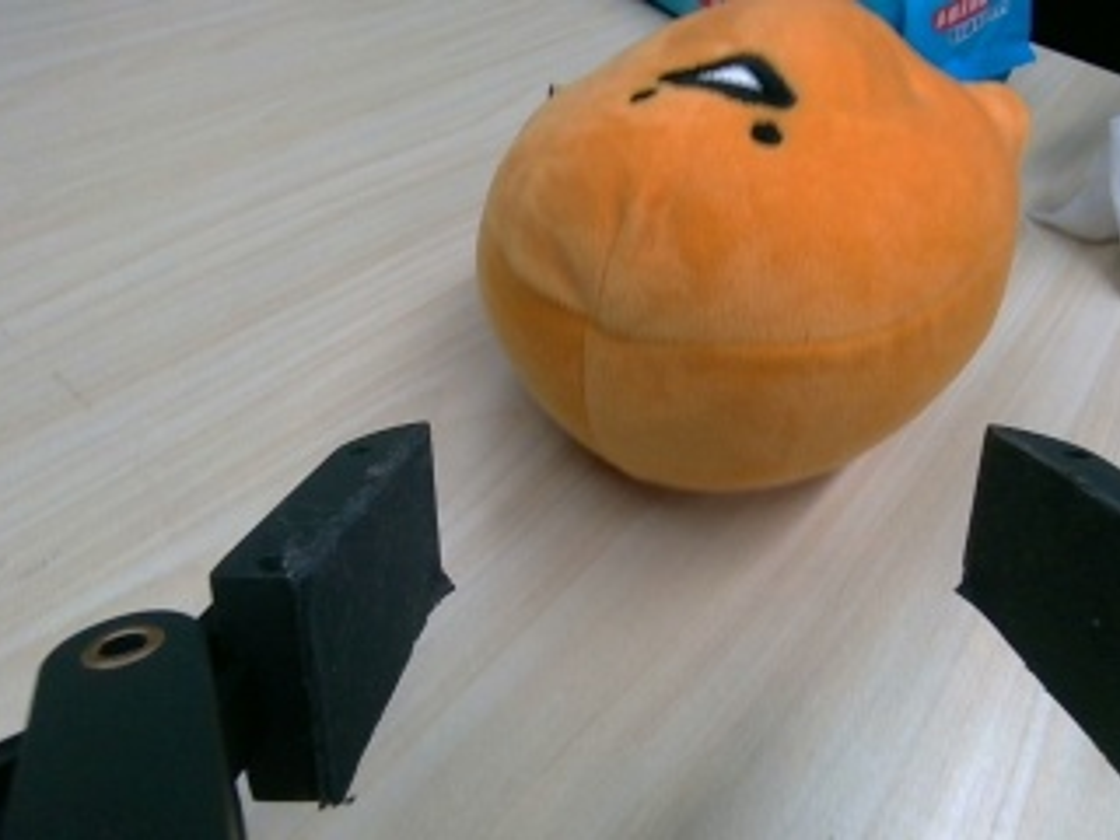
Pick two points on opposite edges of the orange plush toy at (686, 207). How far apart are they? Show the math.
Actual size ≈ 10.6 cm
Endpoints: (530, 120), (964, 362)
Size in the image = √((964 − 530)² + (362 − 120)²) = 497 px
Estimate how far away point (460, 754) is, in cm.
15.7
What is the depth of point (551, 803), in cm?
15.3
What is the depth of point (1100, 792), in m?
0.166
